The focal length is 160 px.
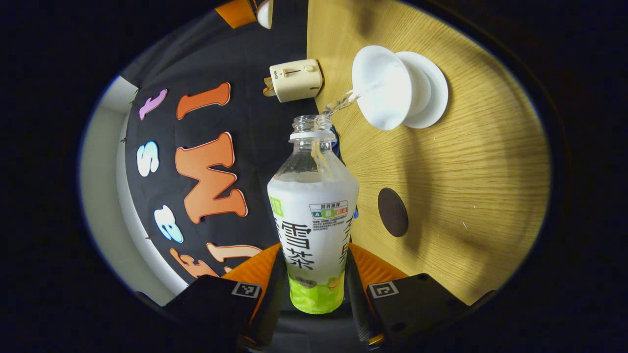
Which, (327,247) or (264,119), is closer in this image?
(327,247)

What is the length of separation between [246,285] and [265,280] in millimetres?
16

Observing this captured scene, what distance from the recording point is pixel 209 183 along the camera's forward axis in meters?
0.511

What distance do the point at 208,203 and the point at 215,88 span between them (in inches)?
21.83

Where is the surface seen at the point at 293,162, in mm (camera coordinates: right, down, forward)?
(-12, -12, 93)

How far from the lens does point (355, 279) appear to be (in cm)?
8.0

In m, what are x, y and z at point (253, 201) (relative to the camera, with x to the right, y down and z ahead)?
(-0.221, 0.089, 0.536)

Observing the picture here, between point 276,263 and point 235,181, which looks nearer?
point 276,263

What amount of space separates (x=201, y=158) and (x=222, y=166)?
0.113 metres

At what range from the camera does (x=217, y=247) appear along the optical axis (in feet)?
1.750

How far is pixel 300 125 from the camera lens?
9.3 cm

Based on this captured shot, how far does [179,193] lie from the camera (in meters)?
0.503

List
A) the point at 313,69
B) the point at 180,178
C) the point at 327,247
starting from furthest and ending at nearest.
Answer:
the point at 180,178 > the point at 313,69 > the point at 327,247

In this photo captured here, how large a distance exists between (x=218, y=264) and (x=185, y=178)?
0.478 m

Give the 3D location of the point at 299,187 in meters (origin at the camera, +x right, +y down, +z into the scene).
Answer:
(-0.008, 0.004, 0.081)

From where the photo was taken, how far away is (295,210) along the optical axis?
83 mm

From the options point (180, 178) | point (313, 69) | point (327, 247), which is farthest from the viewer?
point (180, 178)

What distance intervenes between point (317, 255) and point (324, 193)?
0.048 m

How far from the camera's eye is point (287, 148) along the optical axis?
552mm

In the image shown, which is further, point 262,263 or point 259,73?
point 259,73

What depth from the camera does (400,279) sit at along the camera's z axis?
0.065m

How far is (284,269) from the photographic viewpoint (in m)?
0.103

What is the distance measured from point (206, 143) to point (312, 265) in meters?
0.626
